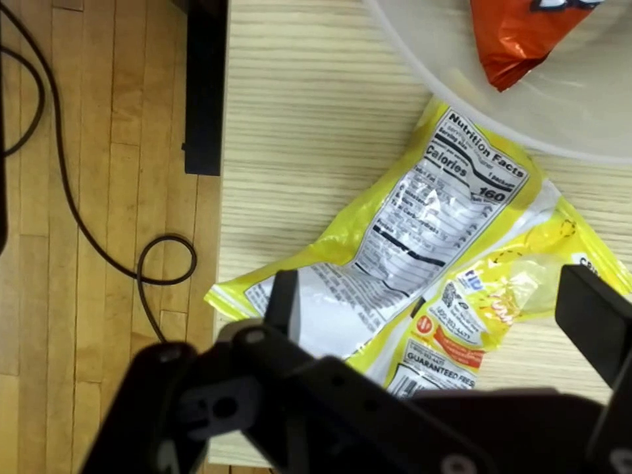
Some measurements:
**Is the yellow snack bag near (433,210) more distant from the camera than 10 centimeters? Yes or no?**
yes

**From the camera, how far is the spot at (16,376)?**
The depth is 107.3 centimeters.

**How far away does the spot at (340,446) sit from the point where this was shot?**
It's 8.3 centimeters away.

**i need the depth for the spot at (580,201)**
23.7 centimeters from the camera.

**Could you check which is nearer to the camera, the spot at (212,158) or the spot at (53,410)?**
Pretty sure it's the spot at (212,158).

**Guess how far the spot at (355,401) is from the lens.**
Close to 8.6 centimeters.

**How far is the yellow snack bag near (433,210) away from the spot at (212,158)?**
Roughly 78.1 centimeters in a straight line.

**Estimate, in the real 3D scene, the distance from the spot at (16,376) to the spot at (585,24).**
Best guess: 121.7 centimeters.

